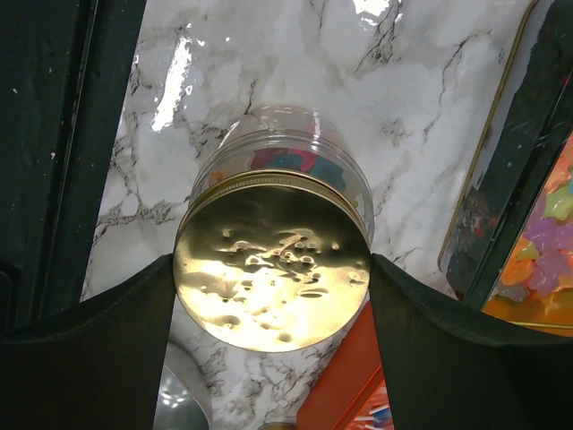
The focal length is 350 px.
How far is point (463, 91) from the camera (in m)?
0.18
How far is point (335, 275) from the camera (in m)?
0.14
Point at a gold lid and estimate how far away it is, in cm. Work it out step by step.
Position in the image: (271, 259)
Edge pixels: (174, 261), (369, 261)
Size in pixels = 369 - 174 = 195 px
Real size ≈ 7.6 cm
Distance from the camera = focal length × real size / size in pixels = 350 × 7.6 / 195 = 13.6 cm
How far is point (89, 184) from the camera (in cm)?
21.5
